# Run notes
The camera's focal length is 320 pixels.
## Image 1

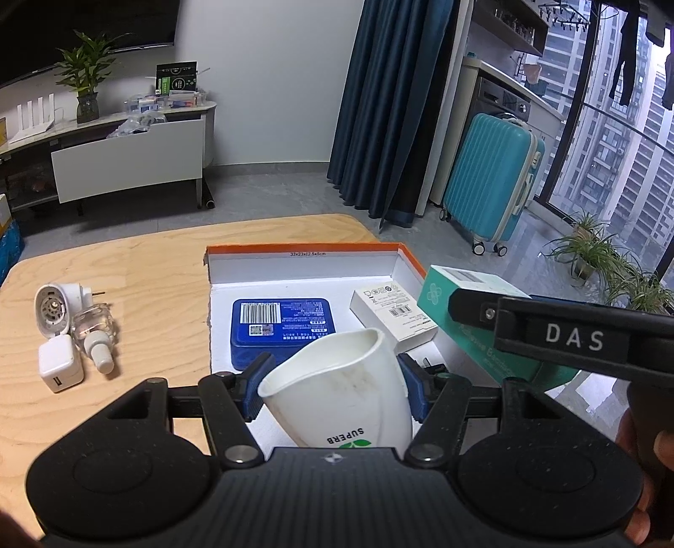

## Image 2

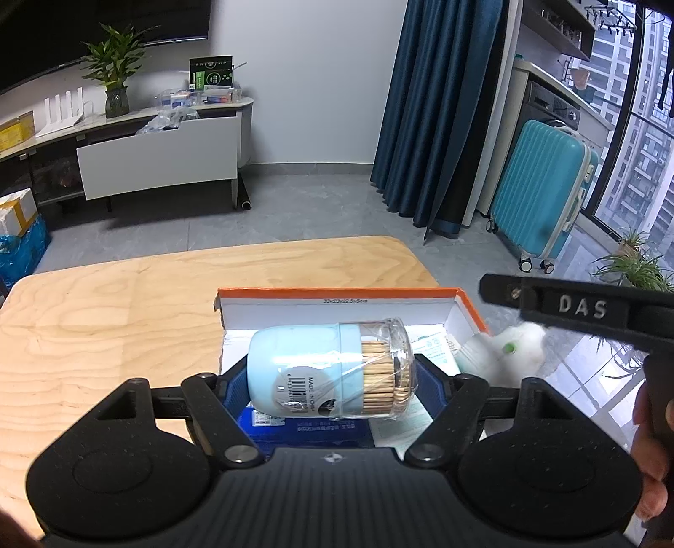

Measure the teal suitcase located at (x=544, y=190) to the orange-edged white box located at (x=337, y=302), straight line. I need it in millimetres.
~1207 mm.
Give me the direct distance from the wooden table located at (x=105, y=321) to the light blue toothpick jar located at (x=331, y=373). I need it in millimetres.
~249 mm.
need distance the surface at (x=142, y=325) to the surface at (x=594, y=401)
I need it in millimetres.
~1116 mm.
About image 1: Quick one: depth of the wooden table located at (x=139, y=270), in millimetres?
~325 mm.
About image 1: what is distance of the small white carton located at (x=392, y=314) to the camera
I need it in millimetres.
~295 mm.
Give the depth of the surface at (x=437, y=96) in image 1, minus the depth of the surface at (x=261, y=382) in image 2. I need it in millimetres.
906 mm.
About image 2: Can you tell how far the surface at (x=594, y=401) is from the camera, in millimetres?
~684 mm.
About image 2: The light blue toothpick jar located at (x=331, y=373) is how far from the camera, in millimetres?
~125 mm.
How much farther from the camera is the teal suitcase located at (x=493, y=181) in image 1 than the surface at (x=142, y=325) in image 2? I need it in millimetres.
906 mm.
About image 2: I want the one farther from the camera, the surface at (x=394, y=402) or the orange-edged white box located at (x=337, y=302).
The orange-edged white box located at (x=337, y=302).
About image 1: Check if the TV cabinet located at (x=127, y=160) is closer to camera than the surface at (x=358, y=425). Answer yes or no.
No.
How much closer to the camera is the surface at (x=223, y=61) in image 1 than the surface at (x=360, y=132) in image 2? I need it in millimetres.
405 mm.
